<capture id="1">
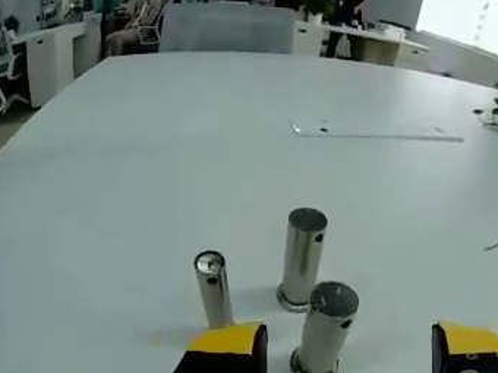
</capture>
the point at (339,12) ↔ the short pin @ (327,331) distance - 360 cm.
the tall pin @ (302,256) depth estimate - 15 cm.
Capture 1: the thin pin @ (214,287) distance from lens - 13 cm.
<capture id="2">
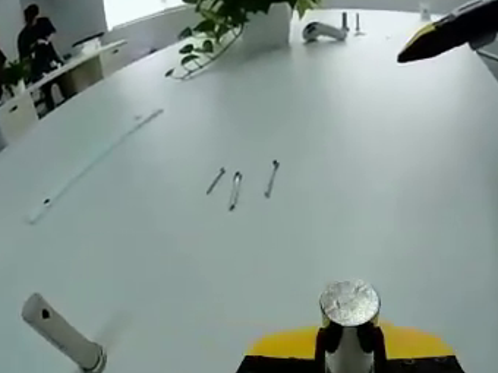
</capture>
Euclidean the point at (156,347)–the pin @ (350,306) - 14 cm.
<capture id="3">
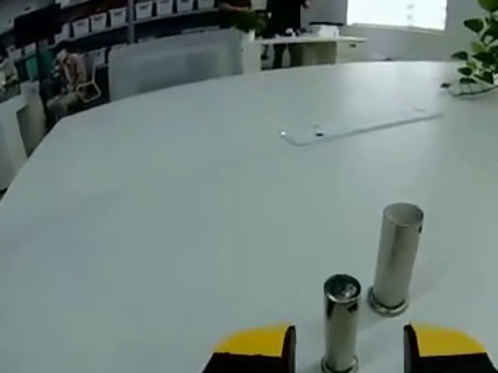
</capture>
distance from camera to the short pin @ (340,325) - 10 cm.
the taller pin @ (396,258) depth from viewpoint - 13 cm.
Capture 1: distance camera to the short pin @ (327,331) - 11 cm.
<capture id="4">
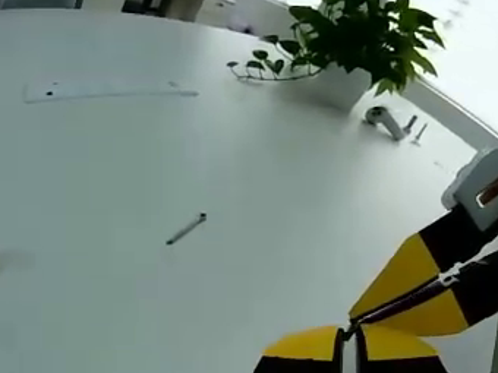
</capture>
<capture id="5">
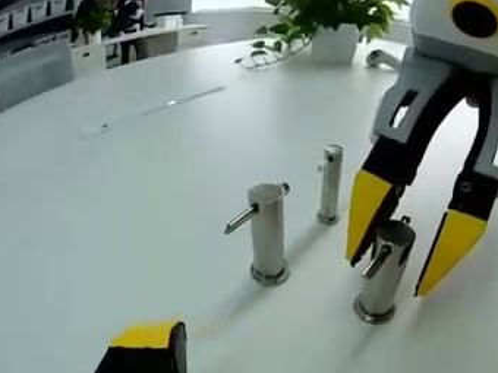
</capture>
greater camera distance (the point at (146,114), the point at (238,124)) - The point at (146,114).
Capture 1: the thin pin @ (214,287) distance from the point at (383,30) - 391 cm.
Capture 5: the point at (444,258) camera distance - 12 cm.
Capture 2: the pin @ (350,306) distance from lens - 10 cm.
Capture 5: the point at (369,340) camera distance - 15 cm.
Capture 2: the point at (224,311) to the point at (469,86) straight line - 51 cm.
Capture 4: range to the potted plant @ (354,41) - 64 cm.
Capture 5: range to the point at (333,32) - 75 cm.
